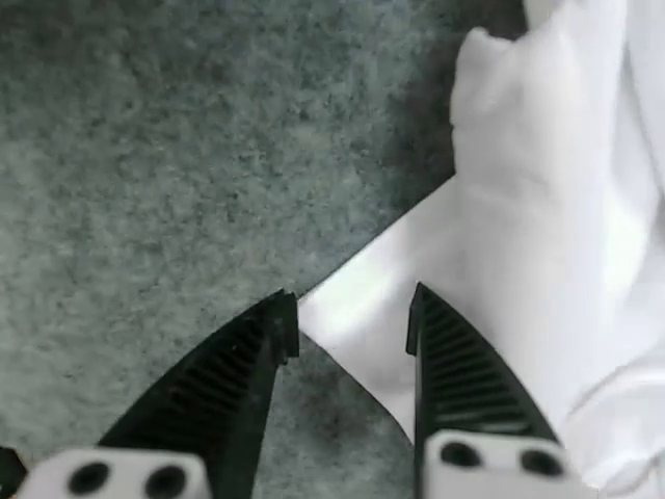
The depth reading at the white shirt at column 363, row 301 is 13.3 centimeters.
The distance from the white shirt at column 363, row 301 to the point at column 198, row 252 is 4.7 centimeters.
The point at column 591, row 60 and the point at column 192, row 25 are 8.5 centimeters apart.
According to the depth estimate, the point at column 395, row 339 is 13.8 centimeters from the camera.
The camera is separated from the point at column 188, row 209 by 11.9 centimeters.
